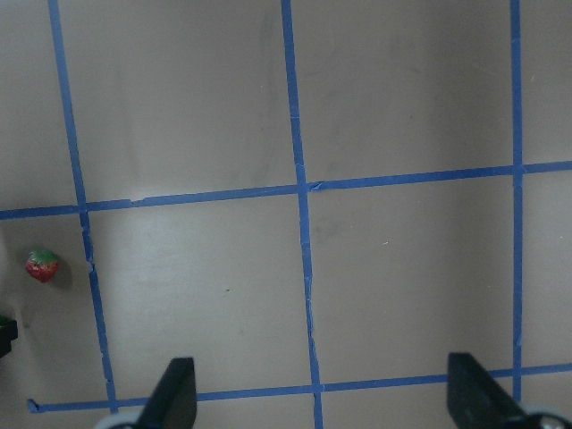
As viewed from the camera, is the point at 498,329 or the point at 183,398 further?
the point at 498,329

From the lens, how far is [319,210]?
46.0 cm

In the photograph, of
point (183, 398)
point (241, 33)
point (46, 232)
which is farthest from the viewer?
point (46, 232)

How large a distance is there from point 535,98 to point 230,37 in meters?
0.332

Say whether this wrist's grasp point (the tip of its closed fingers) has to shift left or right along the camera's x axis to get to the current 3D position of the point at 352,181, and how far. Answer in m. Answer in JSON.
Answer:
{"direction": "right", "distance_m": 0.060}

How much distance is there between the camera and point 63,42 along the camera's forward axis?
43.7 centimetres

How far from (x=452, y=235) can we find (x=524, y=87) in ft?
0.573

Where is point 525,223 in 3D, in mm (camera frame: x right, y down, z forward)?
(266, 9, 461)

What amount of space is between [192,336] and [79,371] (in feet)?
0.456

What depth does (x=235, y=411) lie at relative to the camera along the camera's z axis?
1.616 ft

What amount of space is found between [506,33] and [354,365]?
1.314ft

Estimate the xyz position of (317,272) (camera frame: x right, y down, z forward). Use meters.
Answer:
(0.035, 0.064, 0.470)

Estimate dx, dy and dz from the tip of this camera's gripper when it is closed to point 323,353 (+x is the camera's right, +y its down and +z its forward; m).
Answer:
(0.030, 0.102, 0.322)

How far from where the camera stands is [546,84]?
44.0cm

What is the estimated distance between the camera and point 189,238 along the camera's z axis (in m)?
0.465

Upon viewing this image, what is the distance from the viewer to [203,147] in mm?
451

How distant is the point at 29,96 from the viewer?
445mm

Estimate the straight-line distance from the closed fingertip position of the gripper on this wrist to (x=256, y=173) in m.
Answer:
0.316

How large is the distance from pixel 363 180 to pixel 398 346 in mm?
197

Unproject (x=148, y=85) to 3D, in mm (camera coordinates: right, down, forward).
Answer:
(-148, -140, 443)

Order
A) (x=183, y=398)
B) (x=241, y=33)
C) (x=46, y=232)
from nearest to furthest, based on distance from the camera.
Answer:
1. (x=183, y=398)
2. (x=241, y=33)
3. (x=46, y=232)

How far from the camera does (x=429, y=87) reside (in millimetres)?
442

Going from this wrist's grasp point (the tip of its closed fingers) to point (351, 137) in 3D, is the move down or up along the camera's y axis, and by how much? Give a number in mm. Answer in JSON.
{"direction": "up", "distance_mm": 143}

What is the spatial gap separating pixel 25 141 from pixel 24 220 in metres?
0.087

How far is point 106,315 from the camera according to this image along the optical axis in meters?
0.475

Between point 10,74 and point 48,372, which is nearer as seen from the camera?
point 10,74
